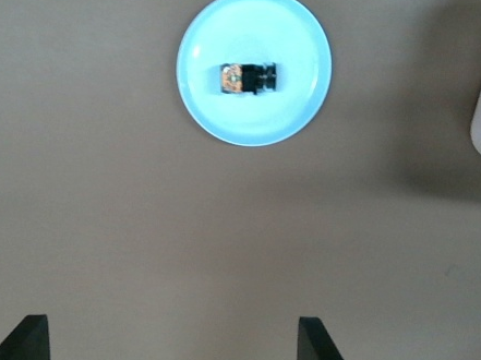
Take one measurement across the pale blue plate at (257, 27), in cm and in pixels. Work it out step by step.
Physical size: about 18.7 cm
Edges: (177, 67), (331, 67)
Apparent size = 331 - 177 = 154 px
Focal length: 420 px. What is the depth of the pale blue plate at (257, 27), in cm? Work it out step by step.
Depth = focal length * physical size / apparent size = 420 * 18.7 / 154 = 51.0 cm
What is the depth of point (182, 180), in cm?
57.3
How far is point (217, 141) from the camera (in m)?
0.557
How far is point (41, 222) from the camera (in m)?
0.598
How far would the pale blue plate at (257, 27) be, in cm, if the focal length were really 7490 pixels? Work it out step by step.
Depth = focal length * physical size / apparent size = 7490 * 18.7 / 154 = 909.5 cm
